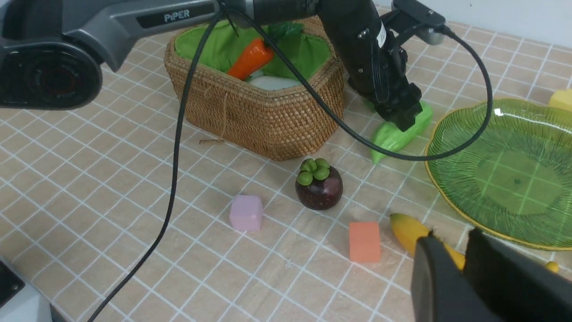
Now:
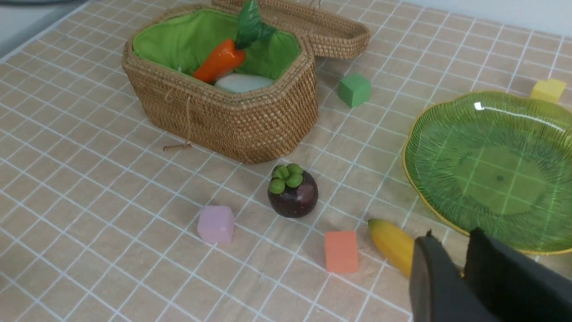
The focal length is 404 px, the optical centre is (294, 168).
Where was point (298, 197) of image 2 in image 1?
[325, 190]
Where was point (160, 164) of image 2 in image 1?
[194, 158]
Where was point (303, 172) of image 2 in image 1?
[329, 167]
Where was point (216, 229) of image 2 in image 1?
[247, 217]
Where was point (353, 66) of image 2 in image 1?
hidden
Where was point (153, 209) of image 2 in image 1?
[187, 199]
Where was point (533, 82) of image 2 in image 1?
[551, 92]
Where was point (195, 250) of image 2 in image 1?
[226, 236]
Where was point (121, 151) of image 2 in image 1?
[158, 145]
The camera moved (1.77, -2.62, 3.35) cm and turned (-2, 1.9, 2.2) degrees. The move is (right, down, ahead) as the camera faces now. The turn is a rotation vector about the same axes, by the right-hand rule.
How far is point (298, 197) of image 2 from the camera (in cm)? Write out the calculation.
In image 1: (325, 190)
Lens distortion: small
With the camera's turn undone = (325, 190) rotated by (2, -1.9, -2.2) degrees = (312, 175)
Shift in y = 175 − 197 = -22 px
Pixels from centre = 175 − 168 = 7 px
Depth = (focal length × move down − pixels from centre × move ahead) / shift = (404 × (-2.62) − 7 × 3.35) / (-22) = (-1058.48 − 23.45) / (-22) = -1081.93 / (-22) = 49.2 cm
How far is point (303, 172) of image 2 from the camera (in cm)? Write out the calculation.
In image 1: (329, 167)
Lens distortion: small
With the camera's turn undone = (329, 167) rotated by (2, -1.9, -2.2) degrees = (315, 152)
Shift in y = 152 − 172 = -20 px
Pixels from centre = 152 − 168 = -16 px
Depth = (focal length × move down − pixels from centre × move ahead) / shift = (404 × (-2.62) − (-16) × 3.35) / (-20) = (-1058.48 − (-53.6)) / (-20) = -1004.88 / (-20) = 50.2 cm
